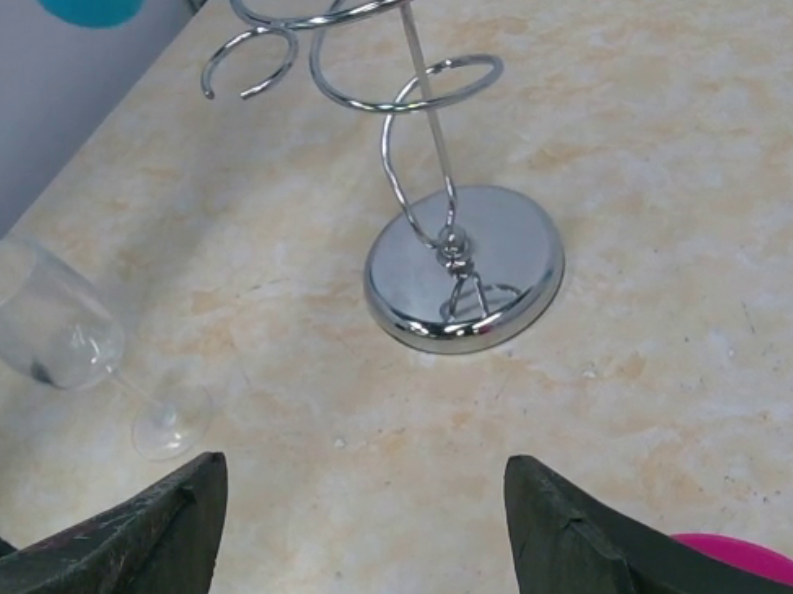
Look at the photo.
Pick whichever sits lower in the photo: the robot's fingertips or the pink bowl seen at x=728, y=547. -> the pink bowl seen at x=728, y=547
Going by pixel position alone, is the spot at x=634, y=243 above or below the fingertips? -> above
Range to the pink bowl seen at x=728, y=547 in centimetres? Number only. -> 18.3
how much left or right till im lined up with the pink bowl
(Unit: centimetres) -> right 10.4
